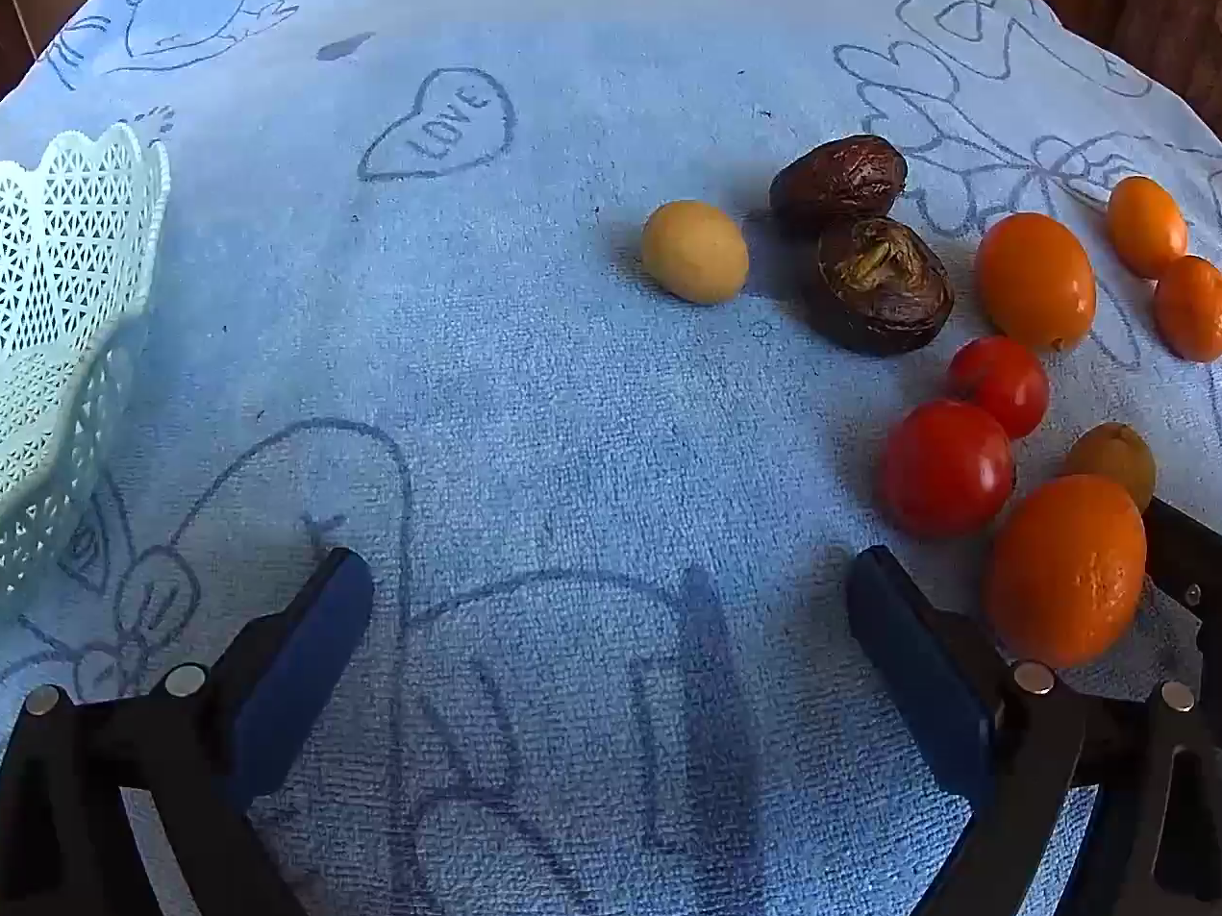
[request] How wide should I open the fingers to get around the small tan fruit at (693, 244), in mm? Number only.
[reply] 28
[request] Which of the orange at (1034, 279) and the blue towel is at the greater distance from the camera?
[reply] orange
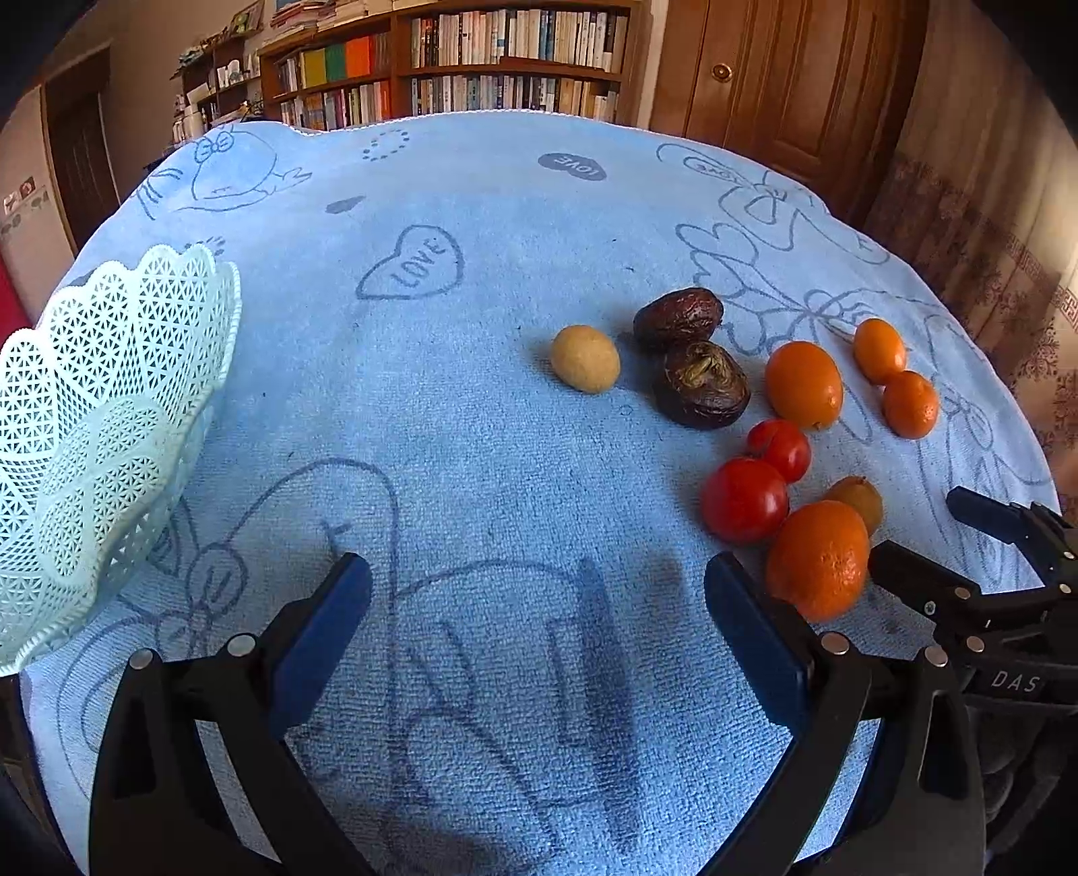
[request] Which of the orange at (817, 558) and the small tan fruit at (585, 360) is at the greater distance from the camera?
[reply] small tan fruit
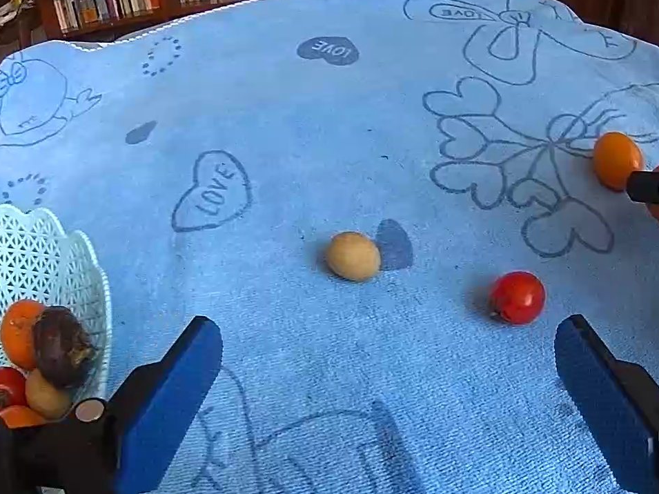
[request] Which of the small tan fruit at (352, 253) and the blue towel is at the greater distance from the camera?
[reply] small tan fruit
